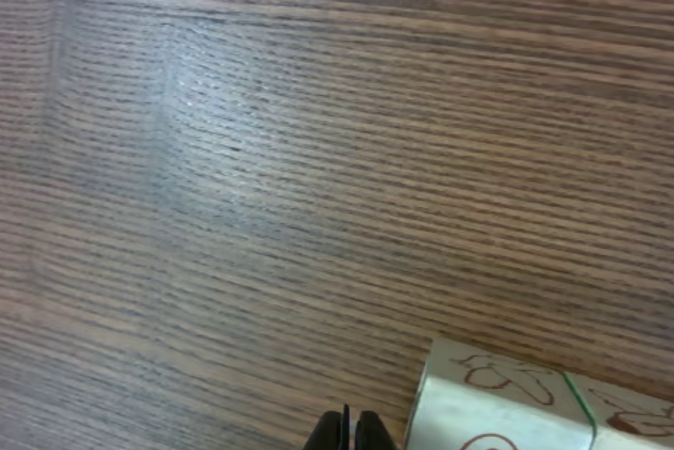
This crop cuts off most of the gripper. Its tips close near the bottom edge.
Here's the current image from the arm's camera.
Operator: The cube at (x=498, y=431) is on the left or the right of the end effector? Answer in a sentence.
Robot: To reach the cube at (x=498, y=431), the hand has to go right.
